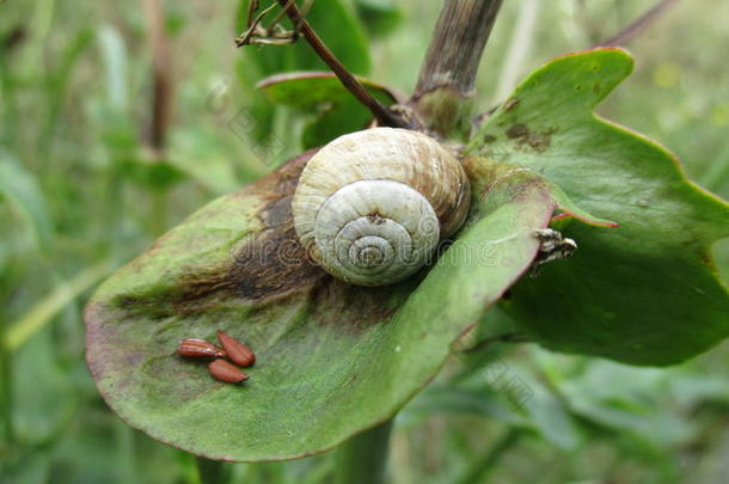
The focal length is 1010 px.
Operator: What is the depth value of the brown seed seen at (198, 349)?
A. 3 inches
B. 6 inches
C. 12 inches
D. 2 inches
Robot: A. 3 inches
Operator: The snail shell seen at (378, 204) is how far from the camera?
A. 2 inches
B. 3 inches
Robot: B. 3 inches
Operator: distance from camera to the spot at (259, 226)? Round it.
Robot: 4 inches.
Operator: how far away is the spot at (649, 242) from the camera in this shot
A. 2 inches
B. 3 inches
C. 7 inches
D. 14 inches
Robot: B. 3 inches
